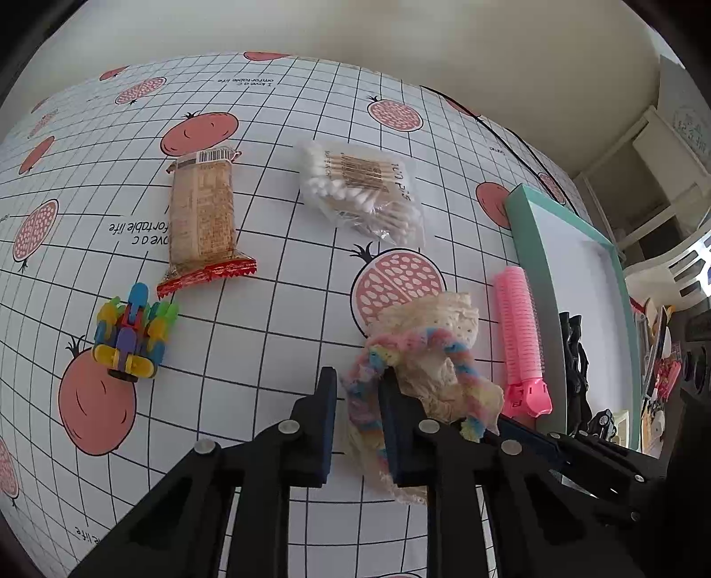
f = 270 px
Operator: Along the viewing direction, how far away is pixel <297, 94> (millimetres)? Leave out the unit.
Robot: 216
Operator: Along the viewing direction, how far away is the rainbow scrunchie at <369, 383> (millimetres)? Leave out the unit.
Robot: 114
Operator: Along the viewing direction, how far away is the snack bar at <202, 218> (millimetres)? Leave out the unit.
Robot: 123
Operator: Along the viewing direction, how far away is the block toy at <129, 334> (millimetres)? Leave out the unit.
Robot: 86
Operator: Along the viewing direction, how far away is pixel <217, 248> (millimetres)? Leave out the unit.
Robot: 122
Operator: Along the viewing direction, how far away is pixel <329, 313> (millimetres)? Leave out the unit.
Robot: 152
